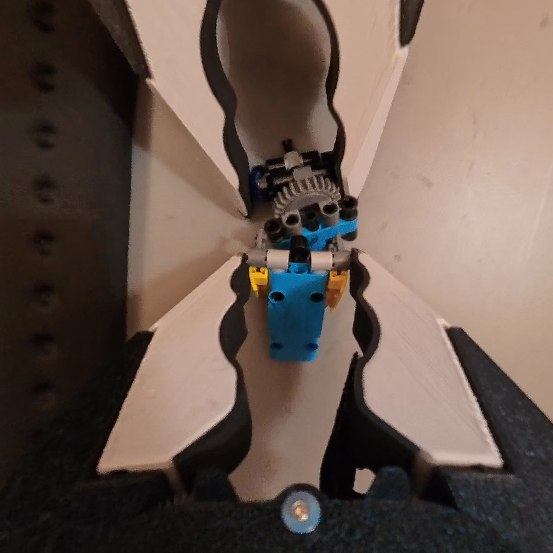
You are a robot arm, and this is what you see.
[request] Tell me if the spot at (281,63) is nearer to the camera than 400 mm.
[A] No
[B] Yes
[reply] [B]
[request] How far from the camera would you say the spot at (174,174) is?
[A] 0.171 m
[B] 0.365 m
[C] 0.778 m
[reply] [A]
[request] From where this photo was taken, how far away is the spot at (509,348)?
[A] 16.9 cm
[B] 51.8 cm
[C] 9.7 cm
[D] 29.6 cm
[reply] [A]
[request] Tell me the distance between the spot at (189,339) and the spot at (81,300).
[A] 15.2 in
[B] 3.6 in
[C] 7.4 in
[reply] [B]
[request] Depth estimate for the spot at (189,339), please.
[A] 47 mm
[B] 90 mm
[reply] [B]
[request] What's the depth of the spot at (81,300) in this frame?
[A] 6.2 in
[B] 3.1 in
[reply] [A]
